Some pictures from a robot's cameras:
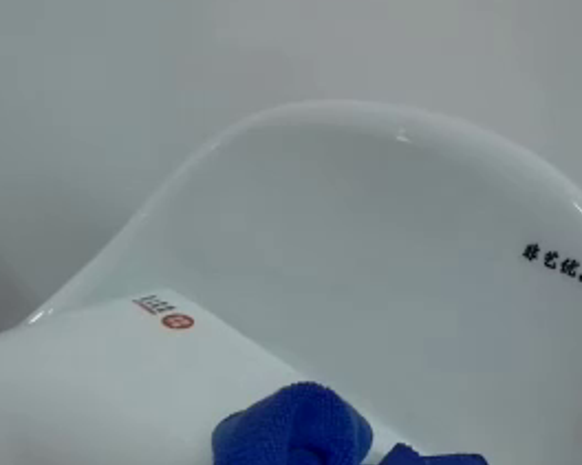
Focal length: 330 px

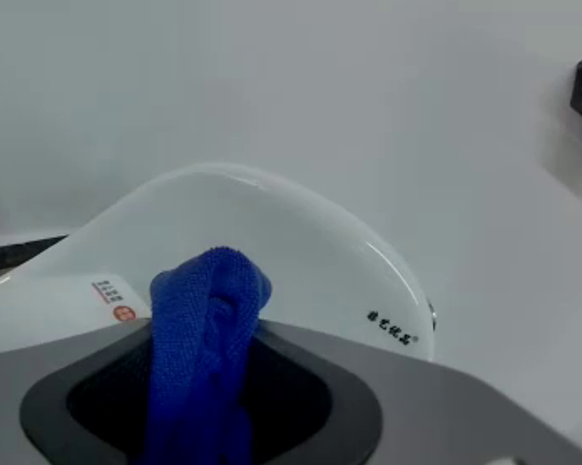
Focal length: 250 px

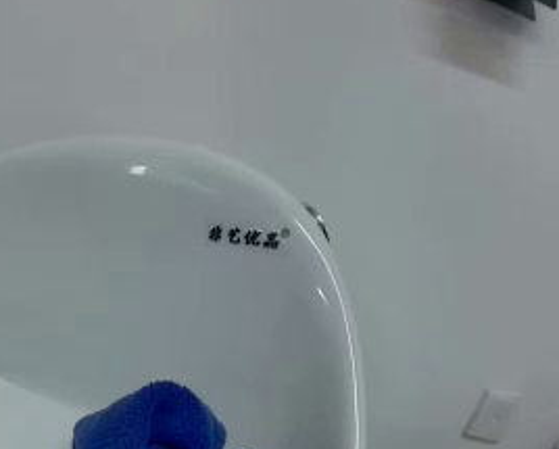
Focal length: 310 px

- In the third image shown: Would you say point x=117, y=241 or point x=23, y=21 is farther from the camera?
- Point x=23, y=21
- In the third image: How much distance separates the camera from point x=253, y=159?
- Around 18.6 inches
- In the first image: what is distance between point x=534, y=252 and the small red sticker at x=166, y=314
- Around 9.4 inches
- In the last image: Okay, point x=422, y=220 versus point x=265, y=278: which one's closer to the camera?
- Point x=265, y=278
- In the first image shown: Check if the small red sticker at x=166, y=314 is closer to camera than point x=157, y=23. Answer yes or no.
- Yes
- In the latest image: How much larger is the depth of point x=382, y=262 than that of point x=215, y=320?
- Around 12.1 inches
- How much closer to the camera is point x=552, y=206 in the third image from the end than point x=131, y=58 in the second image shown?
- 13.6 inches
